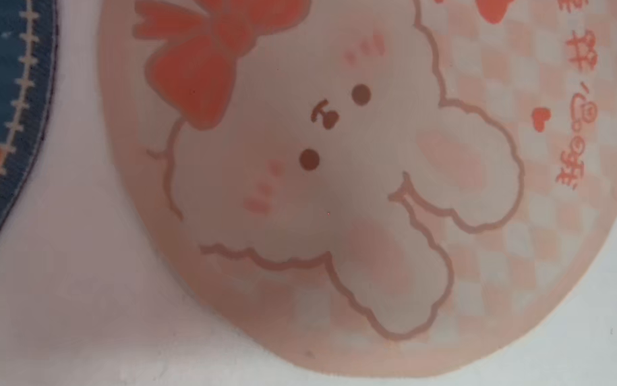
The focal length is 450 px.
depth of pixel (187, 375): 130 millimetres
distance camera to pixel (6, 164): 119 millimetres
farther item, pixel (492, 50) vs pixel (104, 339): pixel (492, 50)
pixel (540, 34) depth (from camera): 156 millimetres
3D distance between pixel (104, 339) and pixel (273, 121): 75 millimetres
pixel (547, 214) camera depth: 156 millimetres
